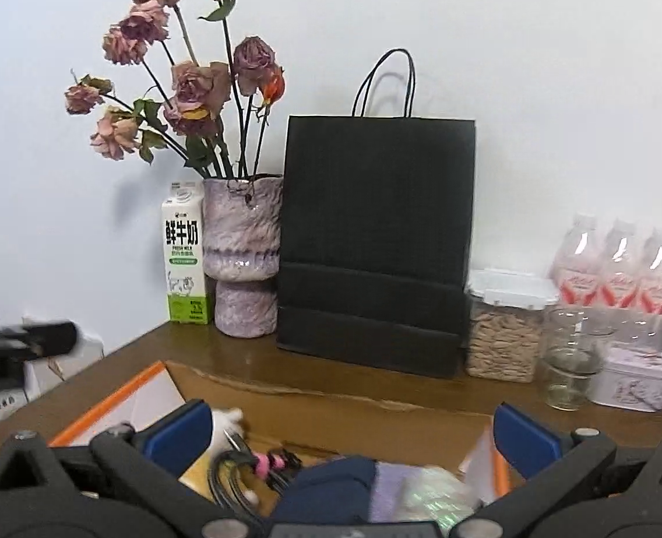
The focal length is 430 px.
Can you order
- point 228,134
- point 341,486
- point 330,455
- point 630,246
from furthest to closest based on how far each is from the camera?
point 228,134, point 630,246, point 330,455, point 341,486

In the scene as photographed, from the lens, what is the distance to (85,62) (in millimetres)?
802

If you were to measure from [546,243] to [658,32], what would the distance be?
381mm

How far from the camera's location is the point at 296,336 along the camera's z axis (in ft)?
2.007

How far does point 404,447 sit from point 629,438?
0.916ft

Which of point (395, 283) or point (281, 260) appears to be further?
point (281, 260)

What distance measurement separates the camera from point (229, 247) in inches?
23.95

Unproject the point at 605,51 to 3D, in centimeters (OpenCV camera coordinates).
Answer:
(37.8, -31.9, 46.6)

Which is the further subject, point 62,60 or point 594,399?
point 62,60

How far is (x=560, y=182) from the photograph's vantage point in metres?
0.539

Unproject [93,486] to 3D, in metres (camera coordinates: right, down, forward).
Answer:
(-0.051, 0.044, 0.072)

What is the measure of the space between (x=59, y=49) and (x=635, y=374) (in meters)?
1.326

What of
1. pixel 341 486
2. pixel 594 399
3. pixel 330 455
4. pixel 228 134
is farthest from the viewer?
pixel 228 134

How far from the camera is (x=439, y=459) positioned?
0.356 metres

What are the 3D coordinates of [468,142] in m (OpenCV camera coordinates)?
(0.155, -0.147, 0.467)

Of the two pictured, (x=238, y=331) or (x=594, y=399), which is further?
(x=238, y=331)

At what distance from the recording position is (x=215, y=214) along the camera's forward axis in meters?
0.608

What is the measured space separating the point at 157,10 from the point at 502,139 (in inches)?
19.08

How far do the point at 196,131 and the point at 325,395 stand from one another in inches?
14.32

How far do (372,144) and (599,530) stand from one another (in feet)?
1.694

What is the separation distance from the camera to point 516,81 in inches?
20.81

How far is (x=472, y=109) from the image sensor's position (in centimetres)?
56.2

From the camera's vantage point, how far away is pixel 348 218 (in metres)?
0.555
